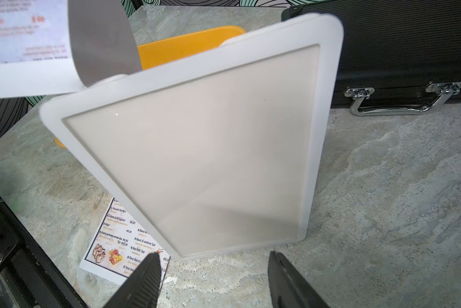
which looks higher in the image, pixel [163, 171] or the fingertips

Pixel [163, 171]

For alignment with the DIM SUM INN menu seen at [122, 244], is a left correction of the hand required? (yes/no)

Yes

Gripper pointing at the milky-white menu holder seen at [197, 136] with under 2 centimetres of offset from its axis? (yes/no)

No

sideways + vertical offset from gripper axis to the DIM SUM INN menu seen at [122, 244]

Left by 13.2 centimetres, down by 13.8 centimetres

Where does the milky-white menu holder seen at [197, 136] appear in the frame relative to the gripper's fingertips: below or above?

Above

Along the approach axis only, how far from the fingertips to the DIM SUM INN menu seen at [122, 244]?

12.7 centimetres

